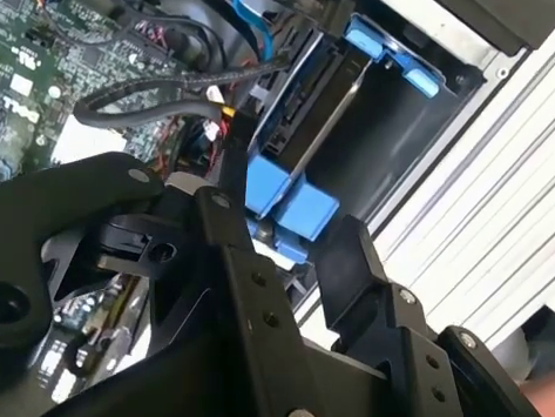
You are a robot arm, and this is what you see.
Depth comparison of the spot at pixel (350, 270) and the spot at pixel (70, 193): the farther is the spot at pixel (350, 270).
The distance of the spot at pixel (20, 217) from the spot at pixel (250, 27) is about 176 mm.
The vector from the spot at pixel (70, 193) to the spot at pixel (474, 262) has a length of 412 mm.
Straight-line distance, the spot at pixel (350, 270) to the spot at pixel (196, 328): 62 mm.
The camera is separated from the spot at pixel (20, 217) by 79 mm.
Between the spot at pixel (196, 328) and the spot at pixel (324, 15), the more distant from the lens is the spot at pixel (324, 15).
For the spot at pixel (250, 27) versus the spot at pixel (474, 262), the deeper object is the spot at pixel (474, 262).
